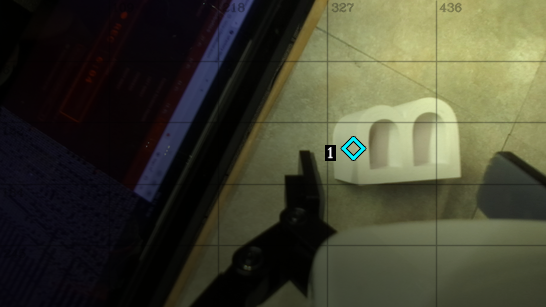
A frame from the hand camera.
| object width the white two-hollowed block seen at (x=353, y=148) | 0.043 m |
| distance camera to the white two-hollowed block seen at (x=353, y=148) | 0.177 m |
